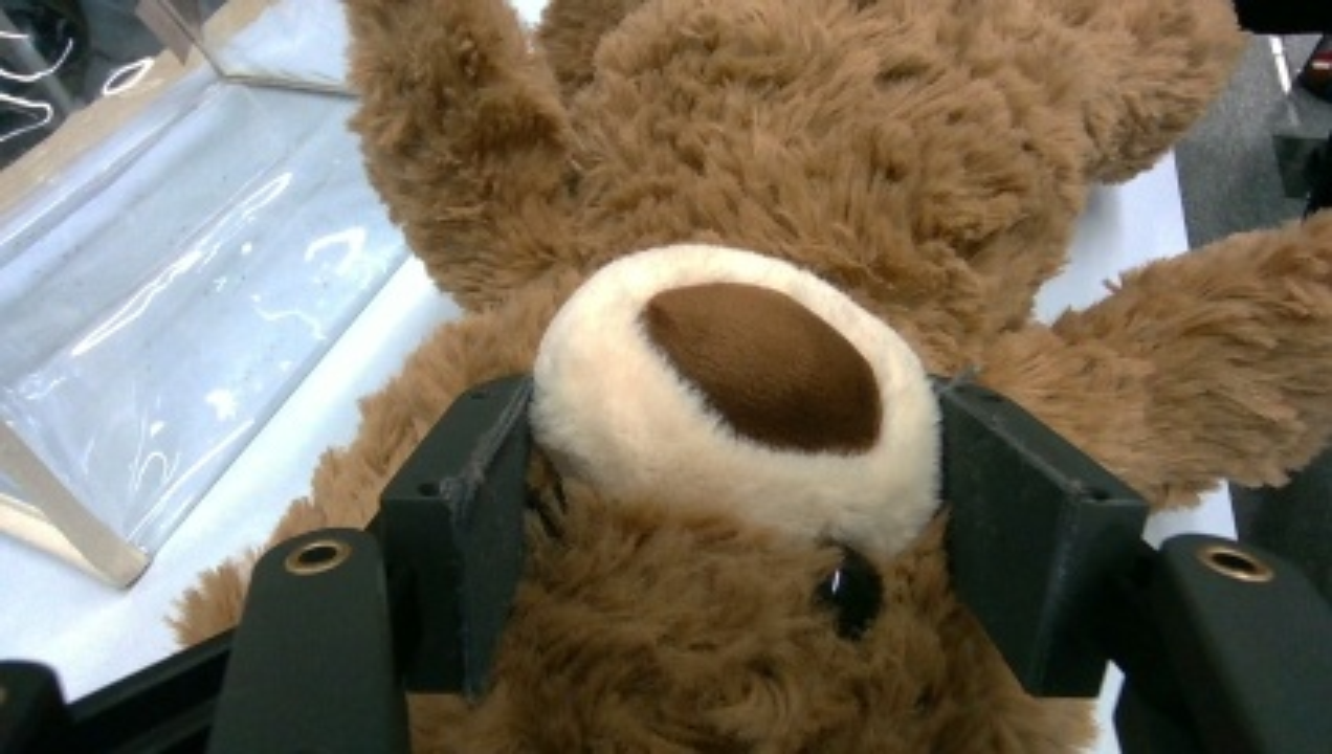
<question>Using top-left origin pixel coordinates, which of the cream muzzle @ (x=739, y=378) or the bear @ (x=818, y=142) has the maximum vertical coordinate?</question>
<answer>the cream muzzle</answer>
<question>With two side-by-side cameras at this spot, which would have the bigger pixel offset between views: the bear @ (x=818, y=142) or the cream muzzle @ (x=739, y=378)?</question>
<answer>the cream muzzle</answer>
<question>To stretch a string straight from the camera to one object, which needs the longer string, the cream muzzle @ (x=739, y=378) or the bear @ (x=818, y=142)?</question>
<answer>the bear</answer>
